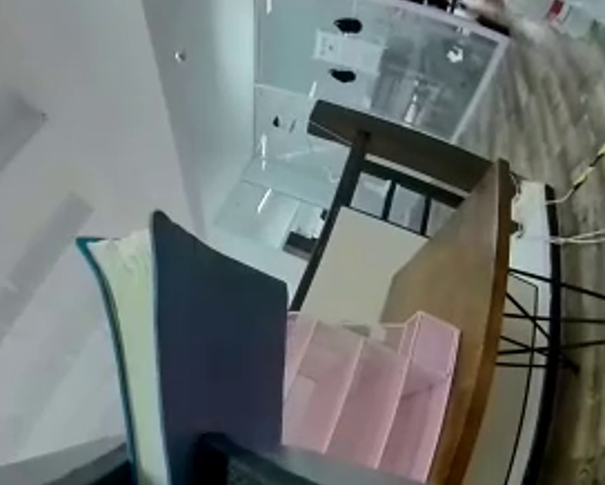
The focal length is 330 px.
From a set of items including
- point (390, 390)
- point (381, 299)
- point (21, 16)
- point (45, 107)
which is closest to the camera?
point (390, 390)

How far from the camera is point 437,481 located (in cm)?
41.9

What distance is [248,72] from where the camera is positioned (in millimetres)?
3615

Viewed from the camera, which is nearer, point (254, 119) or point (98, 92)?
point (98, 92)

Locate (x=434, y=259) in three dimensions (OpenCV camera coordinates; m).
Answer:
(0.336, 0.039, 0.881)

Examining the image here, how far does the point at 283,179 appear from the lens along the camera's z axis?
4671 millimetres

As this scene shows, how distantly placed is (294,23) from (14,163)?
3.032m

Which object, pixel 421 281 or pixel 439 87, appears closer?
pixel 421 281

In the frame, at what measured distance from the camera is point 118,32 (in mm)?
1523

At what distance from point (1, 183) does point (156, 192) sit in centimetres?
142.1

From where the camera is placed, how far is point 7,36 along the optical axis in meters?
1.588

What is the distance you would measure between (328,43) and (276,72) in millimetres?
688

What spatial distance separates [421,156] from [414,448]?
159.8 cm

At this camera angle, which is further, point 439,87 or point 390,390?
point 439,87

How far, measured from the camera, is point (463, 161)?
1823 mm

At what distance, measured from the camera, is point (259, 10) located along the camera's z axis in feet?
10.329

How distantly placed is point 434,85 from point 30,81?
376.6 centimetres

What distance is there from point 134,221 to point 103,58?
2.214 m

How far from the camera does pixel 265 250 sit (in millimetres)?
3970

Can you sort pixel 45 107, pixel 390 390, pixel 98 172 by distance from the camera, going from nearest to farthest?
1. pixel 390 390
2. pixel 45 107
3. pixel 98 172

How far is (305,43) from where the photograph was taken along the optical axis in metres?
3.366

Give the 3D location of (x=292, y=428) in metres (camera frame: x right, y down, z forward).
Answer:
(-0.002, 0.265, 0.452)

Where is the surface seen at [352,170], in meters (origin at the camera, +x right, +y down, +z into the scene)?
(0.242, -0.340, 1.649)
